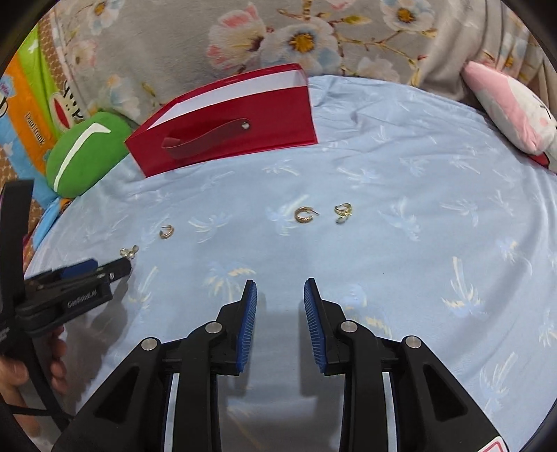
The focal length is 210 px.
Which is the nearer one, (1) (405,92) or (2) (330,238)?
(2) (330,238)

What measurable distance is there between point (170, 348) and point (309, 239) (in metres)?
0.133

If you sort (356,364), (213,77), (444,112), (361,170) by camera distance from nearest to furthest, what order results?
(356,364), (361,170), (444,112), (213,77)

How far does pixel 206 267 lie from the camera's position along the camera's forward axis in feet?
0.570

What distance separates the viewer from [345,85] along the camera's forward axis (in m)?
0.397

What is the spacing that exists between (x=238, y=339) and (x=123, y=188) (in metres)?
0.434

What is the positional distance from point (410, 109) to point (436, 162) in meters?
0.252

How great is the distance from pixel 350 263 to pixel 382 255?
0.026m

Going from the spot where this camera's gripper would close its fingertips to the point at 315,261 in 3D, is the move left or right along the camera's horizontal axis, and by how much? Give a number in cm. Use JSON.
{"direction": "right", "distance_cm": 2.5}

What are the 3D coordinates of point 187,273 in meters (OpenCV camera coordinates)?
(-0.080, 0.034, 0.173)

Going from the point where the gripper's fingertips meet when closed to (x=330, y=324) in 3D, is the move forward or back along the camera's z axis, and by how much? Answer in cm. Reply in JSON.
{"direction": "back", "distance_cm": 4.8}

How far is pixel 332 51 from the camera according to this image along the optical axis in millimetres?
415

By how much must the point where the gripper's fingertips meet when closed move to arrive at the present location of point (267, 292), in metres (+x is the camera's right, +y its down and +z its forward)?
(-0.010, 0.005, 0.019)

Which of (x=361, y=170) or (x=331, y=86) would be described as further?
(x=331, y=86)

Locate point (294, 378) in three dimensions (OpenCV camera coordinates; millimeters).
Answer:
(8, 82, 103)

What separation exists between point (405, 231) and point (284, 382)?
0.147 metres

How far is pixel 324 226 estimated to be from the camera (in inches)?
7.14

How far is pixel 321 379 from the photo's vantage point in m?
0.100

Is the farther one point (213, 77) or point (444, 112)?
point (213, 77)

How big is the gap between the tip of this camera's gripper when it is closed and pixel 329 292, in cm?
3.4

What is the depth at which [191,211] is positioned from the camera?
0.237m

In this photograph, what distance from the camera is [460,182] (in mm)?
189

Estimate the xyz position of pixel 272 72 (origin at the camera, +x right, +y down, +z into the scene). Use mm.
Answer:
(-18, -373, 397)

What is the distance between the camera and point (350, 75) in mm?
473

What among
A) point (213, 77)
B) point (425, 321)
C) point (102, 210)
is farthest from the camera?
point (213, 77)

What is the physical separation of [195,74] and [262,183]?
0.514 metres

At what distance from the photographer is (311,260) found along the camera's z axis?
0.160 metres
